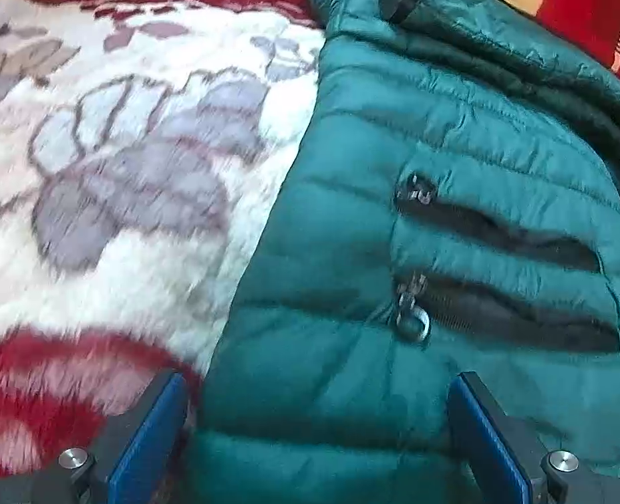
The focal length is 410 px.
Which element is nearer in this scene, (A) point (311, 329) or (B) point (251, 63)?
(A) point (311, 329)

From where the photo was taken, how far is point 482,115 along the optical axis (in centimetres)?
20.9

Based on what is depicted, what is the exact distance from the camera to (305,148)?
0.17 m

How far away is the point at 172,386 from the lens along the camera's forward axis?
10.0cm

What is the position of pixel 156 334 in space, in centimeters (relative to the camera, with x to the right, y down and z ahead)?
(-5.1, 2.7, 12.9)

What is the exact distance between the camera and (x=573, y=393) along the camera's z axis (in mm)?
119

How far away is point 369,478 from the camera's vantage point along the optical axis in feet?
0.34

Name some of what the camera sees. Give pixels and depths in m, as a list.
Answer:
- floral red-and-white fleece blanket (21,160): 0.164 m
- teal quilted puffer jacket (455,307): 0.138 m

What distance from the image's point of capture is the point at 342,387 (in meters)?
0.11

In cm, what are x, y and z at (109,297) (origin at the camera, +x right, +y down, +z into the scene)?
(-7.1, 1.5, 13.3)

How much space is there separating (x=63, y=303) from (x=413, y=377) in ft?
0.41

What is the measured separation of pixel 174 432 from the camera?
0.10 meters

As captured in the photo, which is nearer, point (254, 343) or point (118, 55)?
point (254, 343)

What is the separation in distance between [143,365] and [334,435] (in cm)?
6.5

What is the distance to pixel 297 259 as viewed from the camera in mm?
133

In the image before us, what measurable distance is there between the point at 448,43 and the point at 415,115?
0.320 feet

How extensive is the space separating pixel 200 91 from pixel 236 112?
30 mm

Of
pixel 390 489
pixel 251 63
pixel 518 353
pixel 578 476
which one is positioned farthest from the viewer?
pixel 251 63
